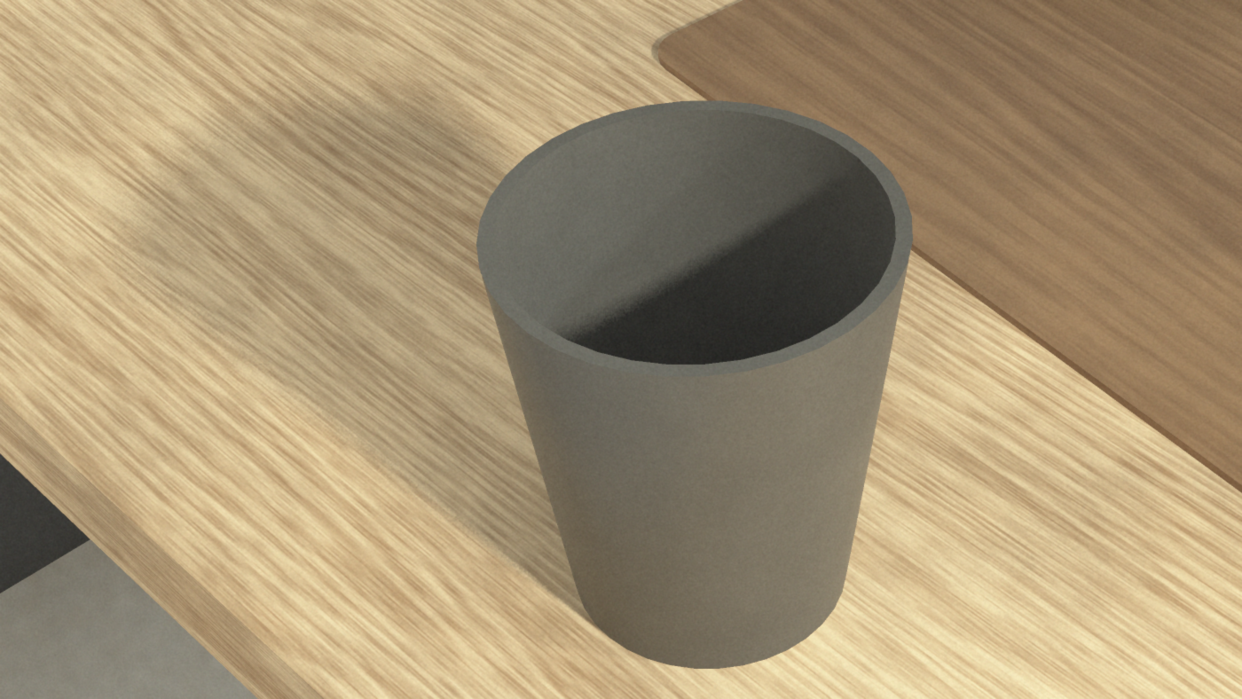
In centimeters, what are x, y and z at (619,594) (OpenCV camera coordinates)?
(0.0, 4.6, 48.9)

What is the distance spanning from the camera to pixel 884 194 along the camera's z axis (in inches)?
18.38

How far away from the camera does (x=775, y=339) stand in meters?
0.512

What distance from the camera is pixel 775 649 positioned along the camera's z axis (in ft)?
1.637

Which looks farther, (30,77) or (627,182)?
(30,77)

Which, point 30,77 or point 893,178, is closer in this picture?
point 893,178

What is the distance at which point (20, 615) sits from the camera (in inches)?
71.74

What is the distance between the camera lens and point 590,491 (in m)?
0.467

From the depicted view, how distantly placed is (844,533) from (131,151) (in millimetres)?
234

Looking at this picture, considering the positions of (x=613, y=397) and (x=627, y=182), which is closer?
(x=613, y=397)

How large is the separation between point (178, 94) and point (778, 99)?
0.151m

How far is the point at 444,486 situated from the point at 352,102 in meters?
0.141

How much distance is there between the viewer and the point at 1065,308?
1.864 ft

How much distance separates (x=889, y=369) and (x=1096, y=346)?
0.147 feet

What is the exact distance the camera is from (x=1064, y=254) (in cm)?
58.2

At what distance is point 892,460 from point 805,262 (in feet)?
0.201

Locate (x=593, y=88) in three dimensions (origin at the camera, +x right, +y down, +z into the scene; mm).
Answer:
(-7, -65, 643)

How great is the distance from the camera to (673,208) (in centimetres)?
50.0

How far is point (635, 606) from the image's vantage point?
0.489 metres

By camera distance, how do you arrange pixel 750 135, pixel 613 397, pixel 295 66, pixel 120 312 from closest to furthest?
pixel 613 397, pixel 750 135, pixel 120 312, pixel 295 66

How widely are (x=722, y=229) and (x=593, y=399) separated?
7.1 cm

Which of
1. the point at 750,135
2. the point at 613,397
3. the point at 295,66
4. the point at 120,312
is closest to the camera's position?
the point at 613,397

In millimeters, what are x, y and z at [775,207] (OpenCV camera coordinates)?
(30, -27, 495)
